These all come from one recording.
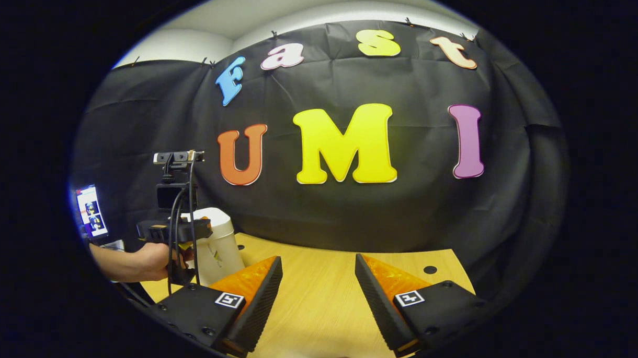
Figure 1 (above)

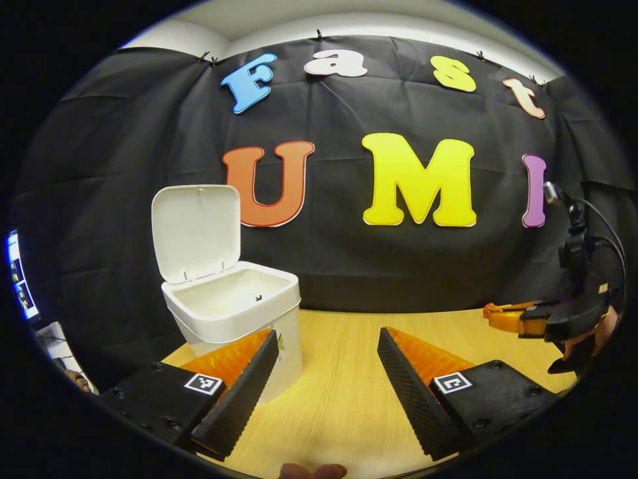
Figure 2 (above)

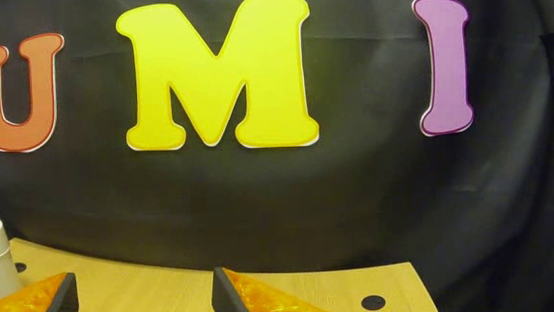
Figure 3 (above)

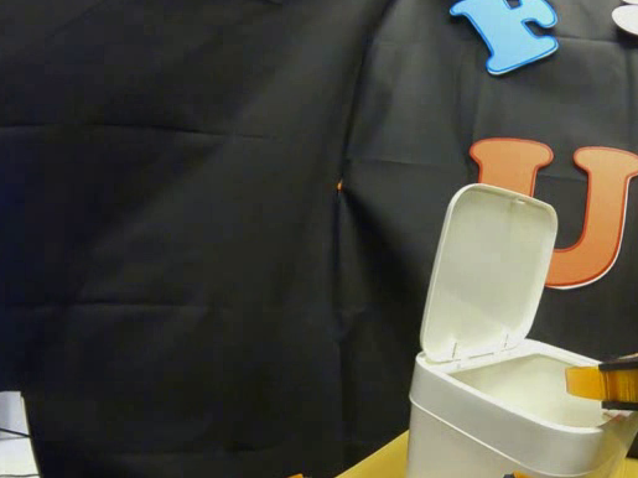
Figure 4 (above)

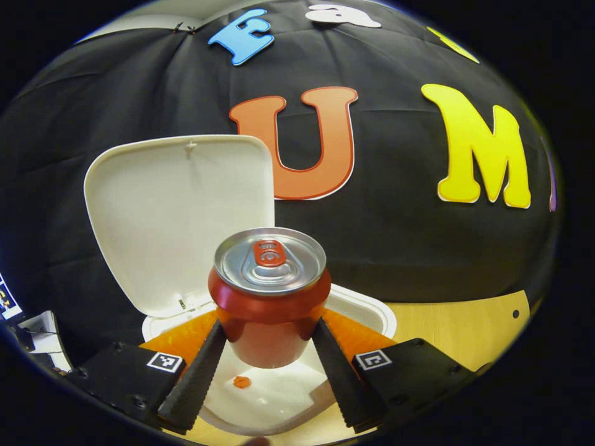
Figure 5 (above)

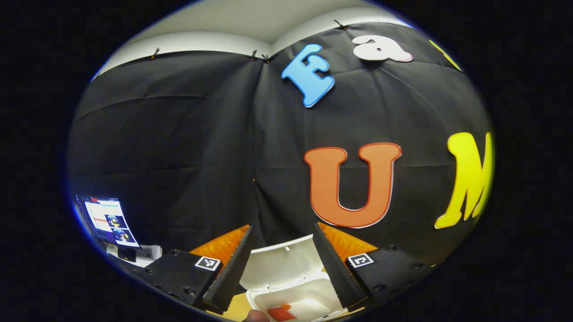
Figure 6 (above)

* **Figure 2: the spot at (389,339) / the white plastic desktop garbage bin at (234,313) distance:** 195 millimetres
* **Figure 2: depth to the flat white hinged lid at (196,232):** 351 millimetres
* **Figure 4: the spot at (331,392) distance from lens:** 812 millimetres
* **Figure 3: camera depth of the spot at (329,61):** 549 millimetres
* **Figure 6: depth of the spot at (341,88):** 409 millimetres
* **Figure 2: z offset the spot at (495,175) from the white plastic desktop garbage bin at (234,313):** 216 millimetres
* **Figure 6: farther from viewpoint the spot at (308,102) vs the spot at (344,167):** the spot at (308,102)
